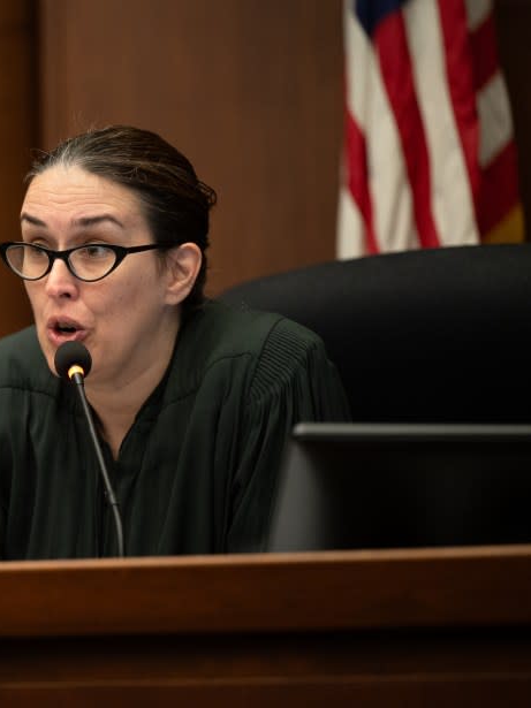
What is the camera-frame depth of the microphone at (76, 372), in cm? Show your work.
Edge pixels: (79, 341), (120, 558)
Actual size across the view ≈ 19.3 cm
Size in the image = √((120 − 79)² + (558 − 341)²) = 221 px
Focal length ≈ 5870 px
Distance = focal length × actual size ÷ size in the image = 5870 × 19.3 ÷ 221 = 512.6 cm
